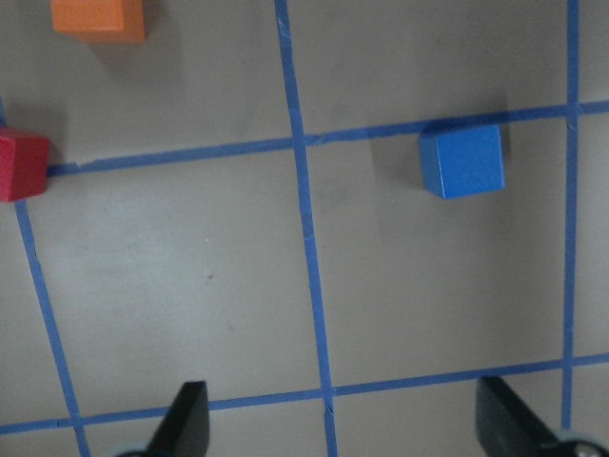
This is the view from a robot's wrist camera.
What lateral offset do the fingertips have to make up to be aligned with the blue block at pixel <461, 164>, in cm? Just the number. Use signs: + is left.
-10.5
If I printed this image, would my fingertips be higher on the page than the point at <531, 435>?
yes
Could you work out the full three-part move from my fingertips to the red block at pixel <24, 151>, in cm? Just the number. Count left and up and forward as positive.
(23.1, 9.9, 18.7)
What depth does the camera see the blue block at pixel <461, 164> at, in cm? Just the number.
33.6
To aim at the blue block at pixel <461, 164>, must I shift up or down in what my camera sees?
up
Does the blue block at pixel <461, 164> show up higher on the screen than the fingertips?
yes
